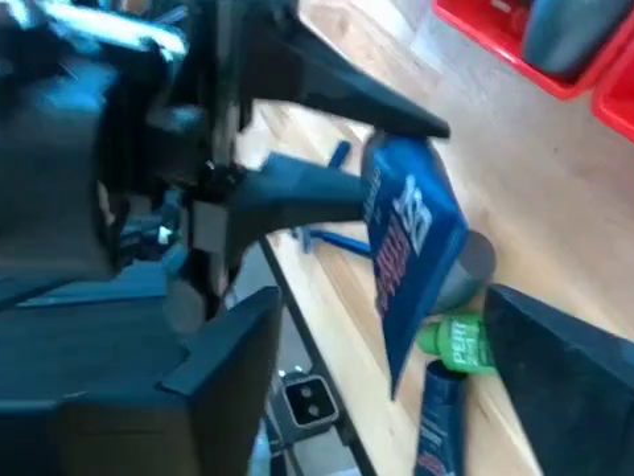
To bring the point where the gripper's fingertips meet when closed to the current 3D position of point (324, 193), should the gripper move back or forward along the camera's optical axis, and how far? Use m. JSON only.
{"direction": "forward", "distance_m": 0.060}

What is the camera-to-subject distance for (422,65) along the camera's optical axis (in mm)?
323

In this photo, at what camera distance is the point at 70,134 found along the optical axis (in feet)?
0.34

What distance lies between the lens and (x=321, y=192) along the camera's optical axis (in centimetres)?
16.9

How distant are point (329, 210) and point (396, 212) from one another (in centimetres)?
5.6

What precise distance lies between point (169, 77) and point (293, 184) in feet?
0.19

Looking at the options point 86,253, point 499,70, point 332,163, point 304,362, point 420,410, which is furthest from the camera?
point 304,362

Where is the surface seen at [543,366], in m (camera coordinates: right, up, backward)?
(0.042, -0.024, -0.077)

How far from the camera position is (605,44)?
16.6cm

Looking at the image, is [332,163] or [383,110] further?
[332,163]

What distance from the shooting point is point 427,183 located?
10.4 cm

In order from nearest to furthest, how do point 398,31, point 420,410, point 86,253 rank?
1. point 86,253
2. point 420,410
3. point 398,31

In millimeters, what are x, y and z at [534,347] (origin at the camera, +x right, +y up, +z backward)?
(42, -21, -80)

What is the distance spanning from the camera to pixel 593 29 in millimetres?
165

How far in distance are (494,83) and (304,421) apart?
11.96 inches

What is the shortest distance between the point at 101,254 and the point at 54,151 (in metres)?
0.03

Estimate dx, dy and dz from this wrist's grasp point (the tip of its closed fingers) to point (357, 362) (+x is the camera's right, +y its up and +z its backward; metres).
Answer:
(0.018, -0.093, -0.274)

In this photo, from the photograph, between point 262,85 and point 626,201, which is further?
point 626,201

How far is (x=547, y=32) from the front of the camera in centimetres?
17.9

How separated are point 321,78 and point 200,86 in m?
0.04

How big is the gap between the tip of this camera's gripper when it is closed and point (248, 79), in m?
0.09

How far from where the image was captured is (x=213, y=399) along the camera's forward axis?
2.66 inches

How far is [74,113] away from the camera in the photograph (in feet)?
0.34

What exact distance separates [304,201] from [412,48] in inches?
9.00

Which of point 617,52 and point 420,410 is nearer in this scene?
point 617,52

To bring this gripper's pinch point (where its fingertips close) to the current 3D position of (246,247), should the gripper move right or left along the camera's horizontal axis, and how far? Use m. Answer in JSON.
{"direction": "left", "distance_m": 0.046}

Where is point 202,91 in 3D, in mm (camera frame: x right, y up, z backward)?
(-38, 49, -147)
